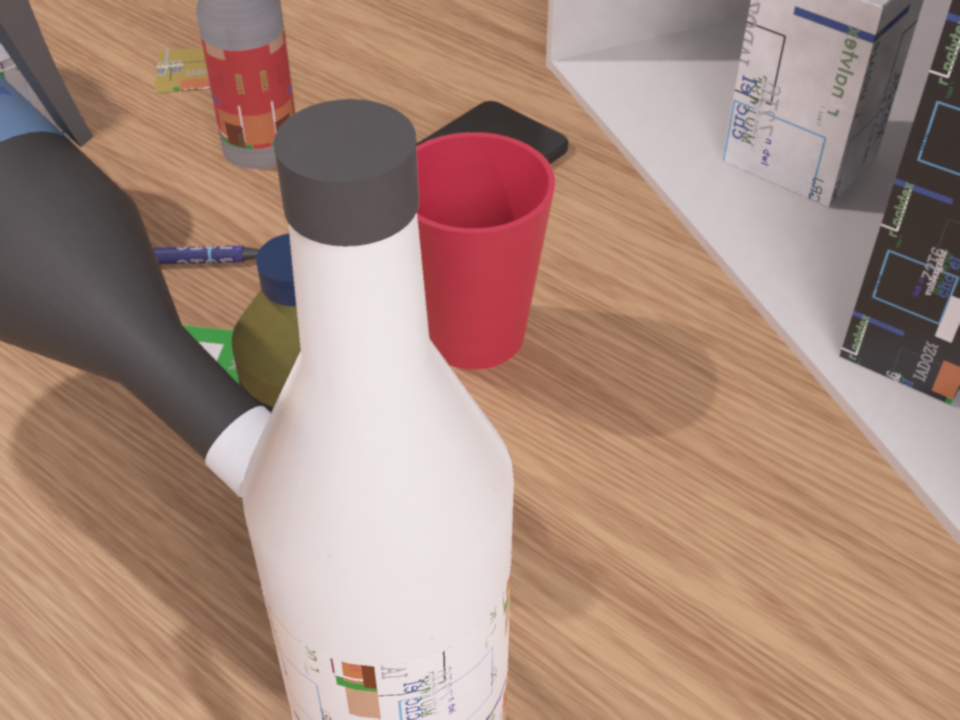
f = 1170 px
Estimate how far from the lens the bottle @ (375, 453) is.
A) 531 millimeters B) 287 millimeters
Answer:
B) 287 millimeters
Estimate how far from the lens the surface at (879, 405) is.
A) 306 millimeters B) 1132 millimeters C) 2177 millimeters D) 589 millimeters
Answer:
D) 589 millimeters
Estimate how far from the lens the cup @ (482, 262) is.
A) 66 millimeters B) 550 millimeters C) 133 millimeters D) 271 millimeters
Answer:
B) 550 millimeters
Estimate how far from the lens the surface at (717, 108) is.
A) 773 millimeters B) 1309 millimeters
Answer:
A) 773 millimeters
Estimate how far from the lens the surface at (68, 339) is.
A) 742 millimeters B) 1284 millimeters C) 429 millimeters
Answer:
C) 429 millimeters
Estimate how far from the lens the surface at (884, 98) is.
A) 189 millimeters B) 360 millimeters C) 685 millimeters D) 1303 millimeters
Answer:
C) 685 millimeters
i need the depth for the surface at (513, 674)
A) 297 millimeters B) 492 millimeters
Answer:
B) 492 millimeters
